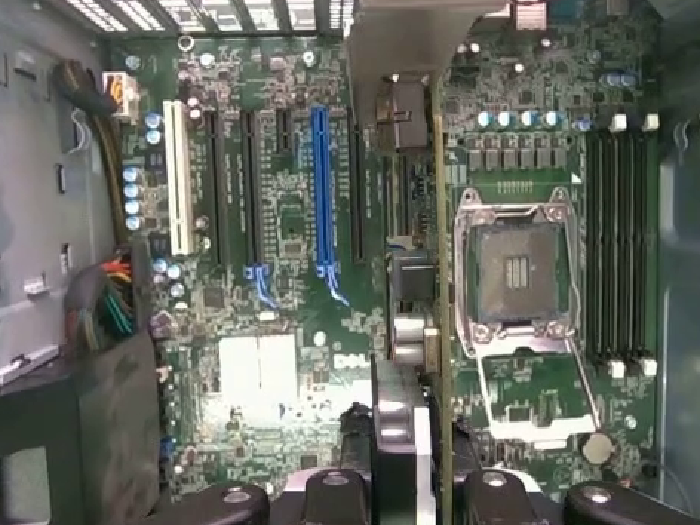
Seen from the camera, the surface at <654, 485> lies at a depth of 0.364 metres.
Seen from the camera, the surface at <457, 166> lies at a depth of 0.345 metres.
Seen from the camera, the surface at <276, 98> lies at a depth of 0.340 metres.
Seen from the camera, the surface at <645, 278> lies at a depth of 0.353 metres.
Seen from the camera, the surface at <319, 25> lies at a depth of 0.322 metres.
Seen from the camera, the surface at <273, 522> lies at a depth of 0.099 metres.
